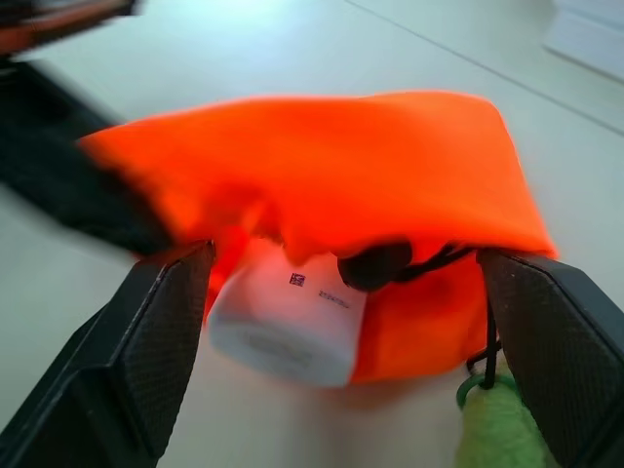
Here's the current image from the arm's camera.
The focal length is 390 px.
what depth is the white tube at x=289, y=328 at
Close to 0.109 metres.
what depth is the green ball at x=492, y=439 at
Close to 0.114 metres.
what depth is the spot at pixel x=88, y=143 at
Close to 0.096 metres.
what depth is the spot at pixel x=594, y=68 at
Close to 0.274 metres.
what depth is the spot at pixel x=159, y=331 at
Close to 0.067 metres.
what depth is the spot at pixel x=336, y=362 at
Close to 0.114 metres.
